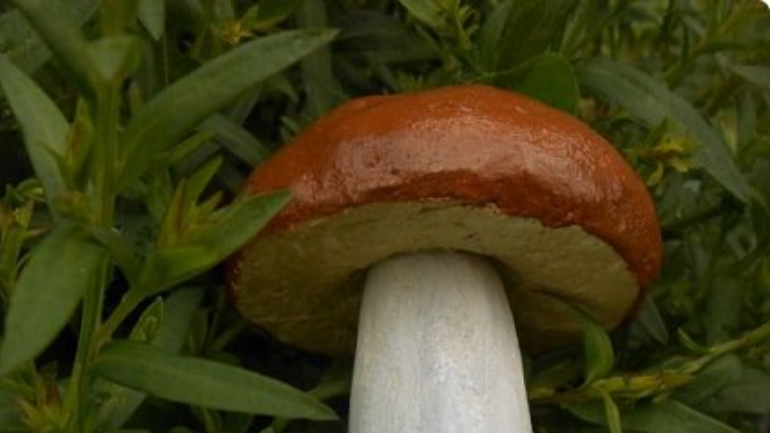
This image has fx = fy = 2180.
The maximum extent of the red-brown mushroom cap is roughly 13.0 cm.
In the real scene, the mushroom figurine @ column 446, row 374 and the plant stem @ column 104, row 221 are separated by 14.0 cm, point to point.
